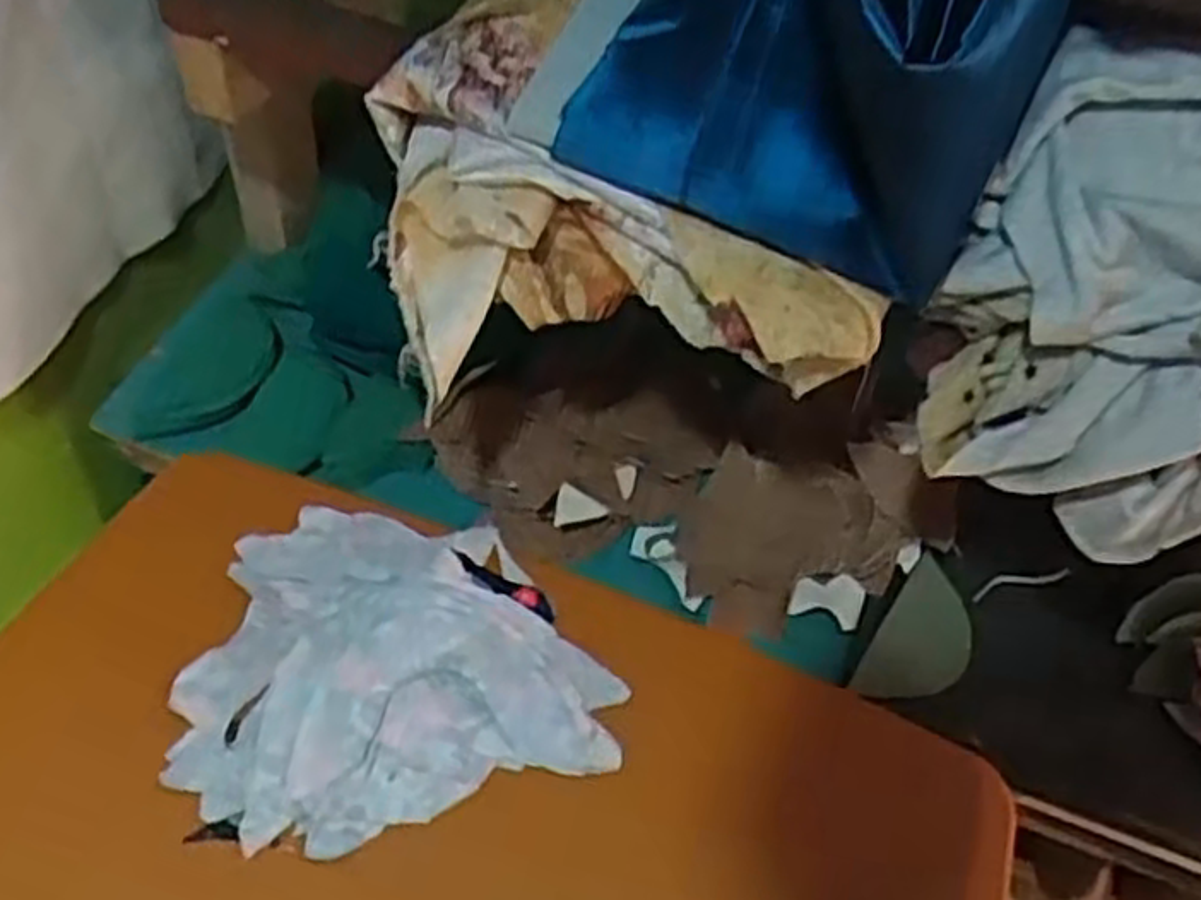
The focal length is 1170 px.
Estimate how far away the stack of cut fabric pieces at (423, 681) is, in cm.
56.5
